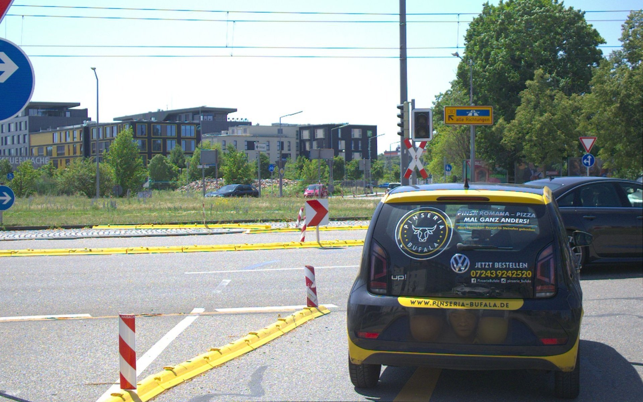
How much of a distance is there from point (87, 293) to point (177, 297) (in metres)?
1.21

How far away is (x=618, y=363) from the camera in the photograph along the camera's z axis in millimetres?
9722

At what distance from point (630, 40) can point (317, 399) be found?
65.0m

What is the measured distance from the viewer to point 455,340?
24.5 ft

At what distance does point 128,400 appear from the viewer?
759 centimetres

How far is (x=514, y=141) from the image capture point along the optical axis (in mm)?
77351

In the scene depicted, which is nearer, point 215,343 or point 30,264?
point 215,343

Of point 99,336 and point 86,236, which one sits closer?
point 99,336

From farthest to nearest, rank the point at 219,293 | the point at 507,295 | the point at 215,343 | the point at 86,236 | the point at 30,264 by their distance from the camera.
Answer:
the point at 86,236 > the point at 30,264 > the point at 219,293 > the point at 215,343 > the point at 507,295

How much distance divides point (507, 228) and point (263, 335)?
3694 mm

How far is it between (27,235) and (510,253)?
62.7ft

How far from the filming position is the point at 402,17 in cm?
3812

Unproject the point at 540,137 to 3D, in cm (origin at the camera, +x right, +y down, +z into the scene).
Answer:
(1451, -385, 7535)

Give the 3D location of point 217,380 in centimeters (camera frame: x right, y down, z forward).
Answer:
(-77, 138, 869)

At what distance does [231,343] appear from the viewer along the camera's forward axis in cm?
1058

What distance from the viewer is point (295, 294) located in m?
14.6

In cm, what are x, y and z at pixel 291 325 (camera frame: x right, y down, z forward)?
(-27, 126, 1140)

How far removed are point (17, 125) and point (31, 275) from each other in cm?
912

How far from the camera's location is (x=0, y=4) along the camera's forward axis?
813 cm

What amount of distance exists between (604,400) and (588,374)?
1004mm

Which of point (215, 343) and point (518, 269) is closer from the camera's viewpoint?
point (518, 269)

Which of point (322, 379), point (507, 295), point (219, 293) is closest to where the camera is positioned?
point (507, 295)

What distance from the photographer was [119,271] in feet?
57.5
